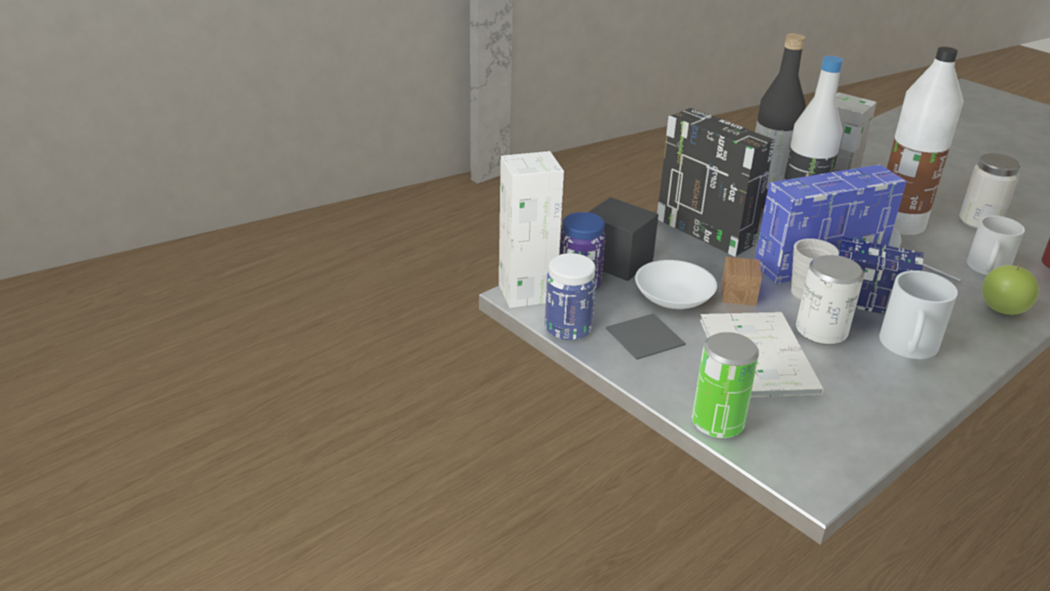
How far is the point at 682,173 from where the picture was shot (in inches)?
61.72

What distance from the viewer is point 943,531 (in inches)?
89.16

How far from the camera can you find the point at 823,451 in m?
1.166

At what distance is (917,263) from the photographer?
1393 millimetres

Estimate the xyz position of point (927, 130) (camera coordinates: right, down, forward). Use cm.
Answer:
(64.9, -26.5, 152.7)

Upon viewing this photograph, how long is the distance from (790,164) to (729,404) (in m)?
0.575

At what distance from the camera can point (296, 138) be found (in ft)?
10.993

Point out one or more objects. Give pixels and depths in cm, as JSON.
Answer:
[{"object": "jar", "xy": [570, 296], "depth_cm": 129.8}, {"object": "book", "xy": [776, 353], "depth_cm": 131.5}]

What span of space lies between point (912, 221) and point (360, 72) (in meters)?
2.238

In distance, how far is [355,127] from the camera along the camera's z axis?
11.320ft

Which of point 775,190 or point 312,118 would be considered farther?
point 312,118

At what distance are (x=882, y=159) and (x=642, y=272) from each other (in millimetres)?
720

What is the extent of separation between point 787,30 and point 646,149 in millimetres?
964

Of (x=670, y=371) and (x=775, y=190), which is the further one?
(x=775, y=190)

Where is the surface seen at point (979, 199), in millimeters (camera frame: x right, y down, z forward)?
(780, -165, 1625)

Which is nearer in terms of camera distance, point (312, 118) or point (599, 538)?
point (599, 538)

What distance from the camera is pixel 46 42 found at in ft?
9.148

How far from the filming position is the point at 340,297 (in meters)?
3.027
